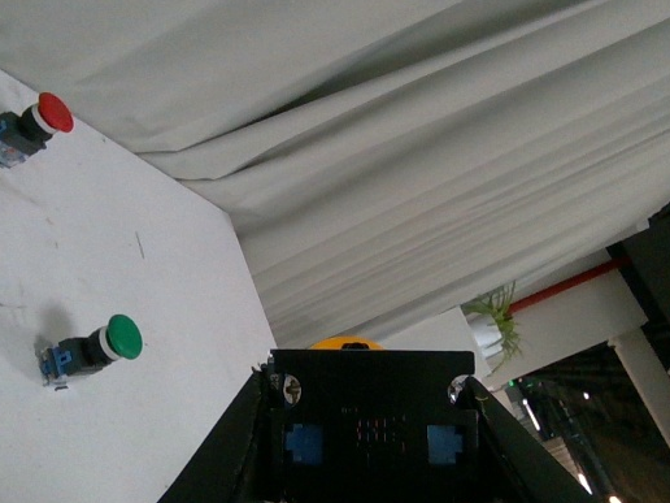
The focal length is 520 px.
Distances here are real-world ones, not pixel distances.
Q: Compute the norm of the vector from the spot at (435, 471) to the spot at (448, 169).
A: roughly 103.5 cm
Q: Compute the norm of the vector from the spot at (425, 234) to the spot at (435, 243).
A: roughly 11.6 cm
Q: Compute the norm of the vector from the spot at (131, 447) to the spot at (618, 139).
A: roughly 134.7 cm
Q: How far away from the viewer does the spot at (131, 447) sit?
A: roughly 46.2 cm
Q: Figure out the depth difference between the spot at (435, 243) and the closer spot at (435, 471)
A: roughly 143.4 cm
